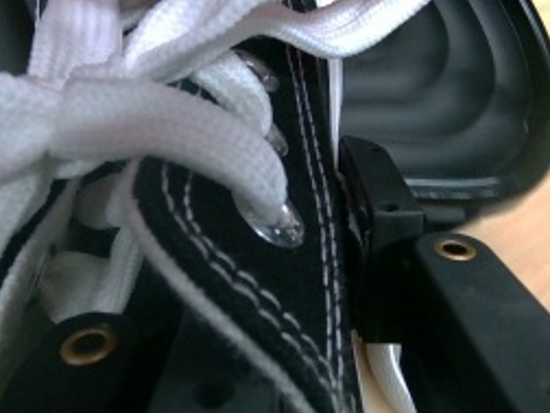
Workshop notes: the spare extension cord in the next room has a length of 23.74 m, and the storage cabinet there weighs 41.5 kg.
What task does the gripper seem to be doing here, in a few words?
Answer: Handling a shoe, perhaps its laces
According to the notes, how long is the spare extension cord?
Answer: 23.74 m
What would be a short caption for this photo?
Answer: Close-up of a black sneaker with white laces
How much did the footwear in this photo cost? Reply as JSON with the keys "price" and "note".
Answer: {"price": null, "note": "The photo can't show what it cost."}
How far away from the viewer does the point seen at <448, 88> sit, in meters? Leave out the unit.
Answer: 0.253
